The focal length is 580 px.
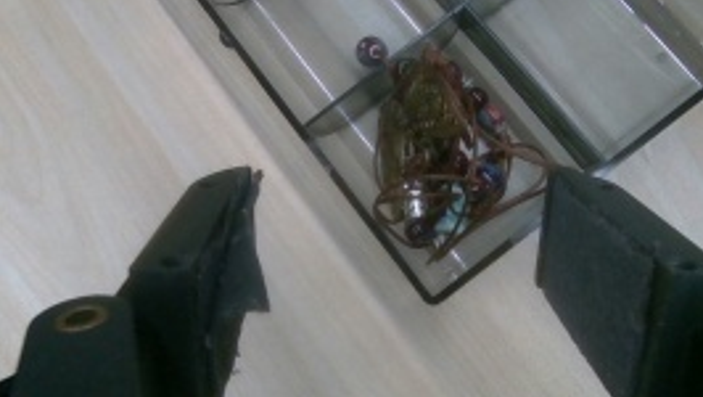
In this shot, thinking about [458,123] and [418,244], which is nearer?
[458,123]

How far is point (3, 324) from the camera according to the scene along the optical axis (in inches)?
7.96

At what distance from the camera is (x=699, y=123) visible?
0.181 m

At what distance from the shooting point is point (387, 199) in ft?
0.594

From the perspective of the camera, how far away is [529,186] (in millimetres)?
183

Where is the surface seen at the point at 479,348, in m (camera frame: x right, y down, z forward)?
(0.040, 0.046, 0.182)

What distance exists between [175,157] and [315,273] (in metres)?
0.064

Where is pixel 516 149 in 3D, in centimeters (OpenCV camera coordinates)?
(5.3, -1.6, 18.3)

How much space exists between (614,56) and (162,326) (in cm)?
16.9

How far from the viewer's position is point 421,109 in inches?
6.46

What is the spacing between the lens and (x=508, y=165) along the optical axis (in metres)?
0.181

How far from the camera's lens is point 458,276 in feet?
0.607

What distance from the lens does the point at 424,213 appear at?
17.1 centimetres

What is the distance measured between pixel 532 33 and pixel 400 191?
7.1cm

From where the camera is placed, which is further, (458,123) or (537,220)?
(537,220)

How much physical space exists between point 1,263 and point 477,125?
17.3cm

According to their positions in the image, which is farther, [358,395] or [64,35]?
[64,35]

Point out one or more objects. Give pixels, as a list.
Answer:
- clear divided organizer box (474,25)
